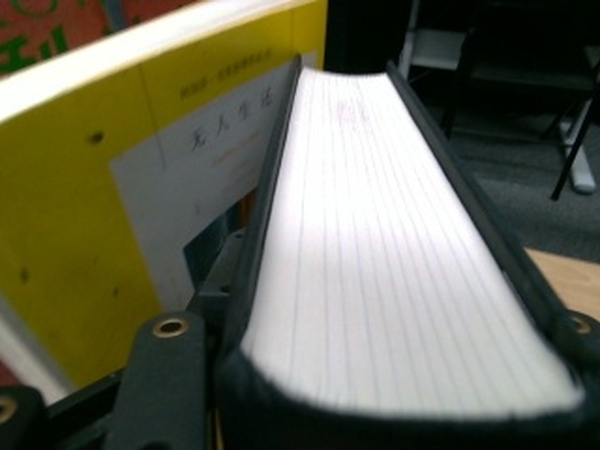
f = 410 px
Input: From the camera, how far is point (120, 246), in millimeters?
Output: 131 mm
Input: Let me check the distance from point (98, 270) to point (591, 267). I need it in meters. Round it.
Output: 0.39 m
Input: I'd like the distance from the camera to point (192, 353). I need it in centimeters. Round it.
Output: 6 cm
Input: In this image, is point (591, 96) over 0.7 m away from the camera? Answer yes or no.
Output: yes
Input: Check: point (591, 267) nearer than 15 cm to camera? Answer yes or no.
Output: no
